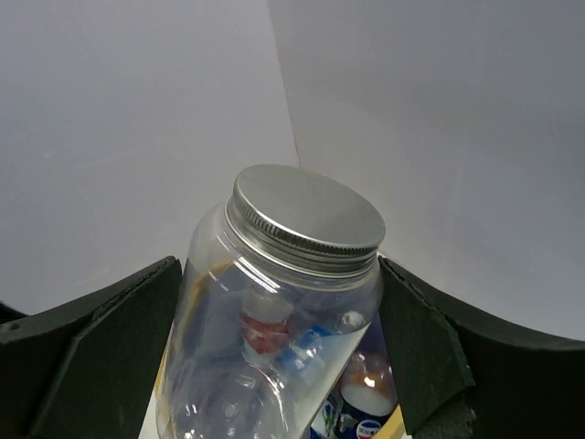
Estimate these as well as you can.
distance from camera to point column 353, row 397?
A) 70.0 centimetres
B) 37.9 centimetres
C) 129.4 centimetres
B) 37.9 centimetres
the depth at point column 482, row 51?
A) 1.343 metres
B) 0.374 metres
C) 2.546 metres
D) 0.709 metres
B) 0.374 metres
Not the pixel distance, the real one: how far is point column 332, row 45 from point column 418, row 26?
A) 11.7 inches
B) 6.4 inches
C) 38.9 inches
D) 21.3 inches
B) 6.4 inches
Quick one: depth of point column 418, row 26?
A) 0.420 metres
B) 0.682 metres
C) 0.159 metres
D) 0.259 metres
A) 0.420 metres
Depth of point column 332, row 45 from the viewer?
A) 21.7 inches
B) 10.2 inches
A) 21.7 inches
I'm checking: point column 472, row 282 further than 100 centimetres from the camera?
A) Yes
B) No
B) No
